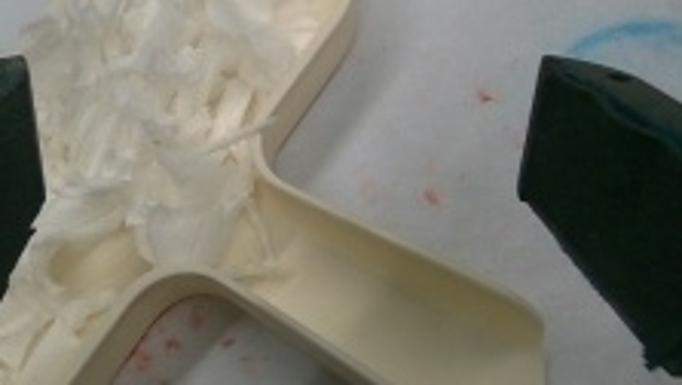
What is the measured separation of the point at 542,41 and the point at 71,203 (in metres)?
0.120

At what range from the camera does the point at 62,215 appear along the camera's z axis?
150 mm

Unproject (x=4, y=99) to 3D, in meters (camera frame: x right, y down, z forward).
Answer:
(-0.047, -0.013, 0.086)

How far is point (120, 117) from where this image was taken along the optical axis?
5.84 inches

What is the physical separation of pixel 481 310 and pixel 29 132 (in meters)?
0.093

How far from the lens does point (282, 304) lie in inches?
5.76

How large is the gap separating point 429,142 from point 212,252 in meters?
0.057

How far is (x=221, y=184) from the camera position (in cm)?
14.9

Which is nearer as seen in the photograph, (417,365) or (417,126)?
(417,365)

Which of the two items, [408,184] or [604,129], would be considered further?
[408,184]

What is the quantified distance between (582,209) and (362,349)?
0.060m

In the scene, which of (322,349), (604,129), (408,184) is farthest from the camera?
(408,184)

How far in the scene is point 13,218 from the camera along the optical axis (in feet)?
0.295

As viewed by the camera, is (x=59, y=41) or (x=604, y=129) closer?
(x=604, y=129)

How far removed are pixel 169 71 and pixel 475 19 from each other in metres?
0.079

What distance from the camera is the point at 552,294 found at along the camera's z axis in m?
0.140

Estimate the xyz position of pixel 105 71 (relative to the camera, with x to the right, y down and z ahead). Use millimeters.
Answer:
(-58, -30, 155)

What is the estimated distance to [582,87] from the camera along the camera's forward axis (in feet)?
0.308

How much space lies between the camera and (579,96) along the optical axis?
0.311ft

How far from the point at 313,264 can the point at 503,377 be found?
44 mm

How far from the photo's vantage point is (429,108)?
163 mm

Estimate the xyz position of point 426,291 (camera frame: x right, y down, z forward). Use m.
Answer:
(0.017, 0.020, 0.143)

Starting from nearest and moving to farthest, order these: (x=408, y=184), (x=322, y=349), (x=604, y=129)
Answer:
(x=604, y=129) < (x=322, y=349) < (x=408, y=184)
